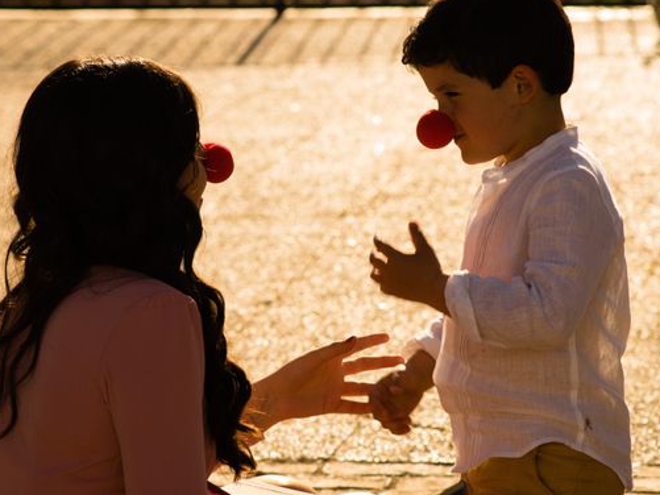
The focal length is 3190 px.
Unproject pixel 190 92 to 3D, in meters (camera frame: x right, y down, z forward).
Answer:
(-0.22, -0.24, 5.00)

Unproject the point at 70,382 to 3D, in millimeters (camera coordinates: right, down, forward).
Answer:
(-390, 203, 4805)

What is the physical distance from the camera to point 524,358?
5737mm

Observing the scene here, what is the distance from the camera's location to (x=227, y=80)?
81.9ft

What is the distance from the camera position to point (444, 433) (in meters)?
9.51

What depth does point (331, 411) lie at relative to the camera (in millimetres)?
6511

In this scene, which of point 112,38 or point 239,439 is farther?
point 112,38

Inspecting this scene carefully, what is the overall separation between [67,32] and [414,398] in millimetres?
25228

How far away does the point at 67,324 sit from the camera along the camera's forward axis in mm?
4824

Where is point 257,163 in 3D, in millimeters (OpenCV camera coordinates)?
(-417, -481, 18371)

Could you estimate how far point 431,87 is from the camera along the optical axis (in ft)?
19.2

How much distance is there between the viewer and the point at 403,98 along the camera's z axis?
23.1 metres

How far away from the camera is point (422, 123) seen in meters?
5.72

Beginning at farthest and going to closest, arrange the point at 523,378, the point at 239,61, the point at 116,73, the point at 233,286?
the point at 239,61 → the point at 233,286 → the point at 523,378 → the point at 116,73

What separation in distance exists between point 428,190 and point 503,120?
10756mm

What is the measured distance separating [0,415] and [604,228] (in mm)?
1202

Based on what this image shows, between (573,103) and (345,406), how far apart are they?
1530 cm

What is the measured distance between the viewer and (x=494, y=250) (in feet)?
19.2

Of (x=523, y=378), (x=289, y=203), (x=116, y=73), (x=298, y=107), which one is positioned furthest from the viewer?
(x=298, y=107)

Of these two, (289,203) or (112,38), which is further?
(112,38)

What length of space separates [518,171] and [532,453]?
511 mm

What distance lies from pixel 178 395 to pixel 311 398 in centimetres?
172

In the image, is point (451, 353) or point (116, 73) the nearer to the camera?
point (116, 73)
